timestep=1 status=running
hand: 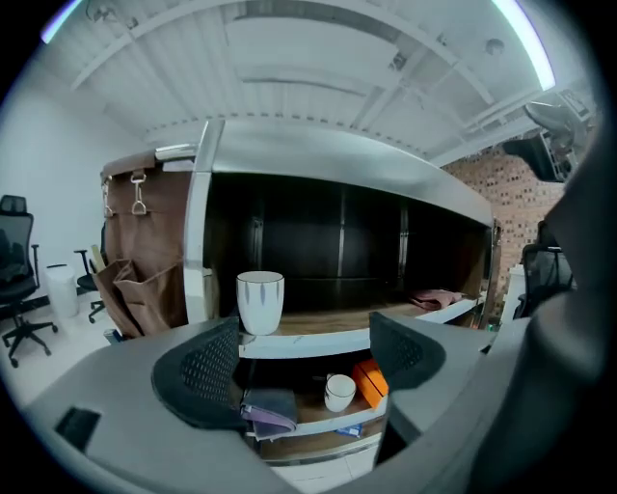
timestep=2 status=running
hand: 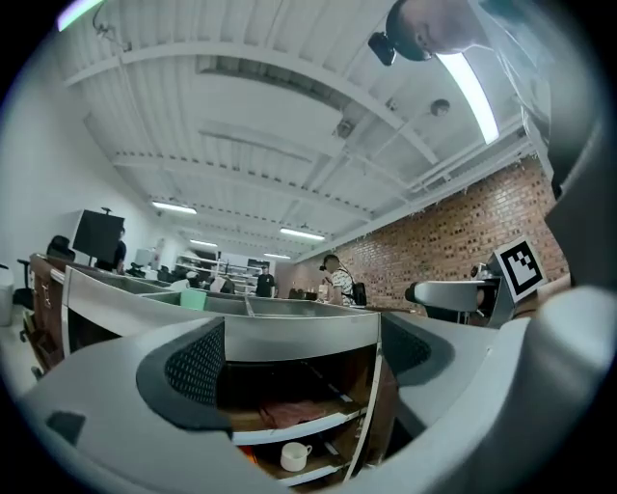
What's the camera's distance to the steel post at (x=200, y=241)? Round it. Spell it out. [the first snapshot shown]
fifteen centimetres
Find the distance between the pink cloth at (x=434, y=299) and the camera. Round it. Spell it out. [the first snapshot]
twenty-nine centimetres
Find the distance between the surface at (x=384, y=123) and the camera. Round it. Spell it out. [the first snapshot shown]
one hundred eighty-three centimetres
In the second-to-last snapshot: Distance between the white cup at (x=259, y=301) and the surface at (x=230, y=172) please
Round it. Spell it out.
eighteen centimetres
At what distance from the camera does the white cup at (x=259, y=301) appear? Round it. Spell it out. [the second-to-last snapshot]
twenty centimetres
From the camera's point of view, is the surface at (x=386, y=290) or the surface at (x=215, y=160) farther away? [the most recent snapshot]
the surface at (x=386, y=290)
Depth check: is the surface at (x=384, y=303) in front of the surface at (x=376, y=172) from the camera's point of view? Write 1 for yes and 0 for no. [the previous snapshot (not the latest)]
0
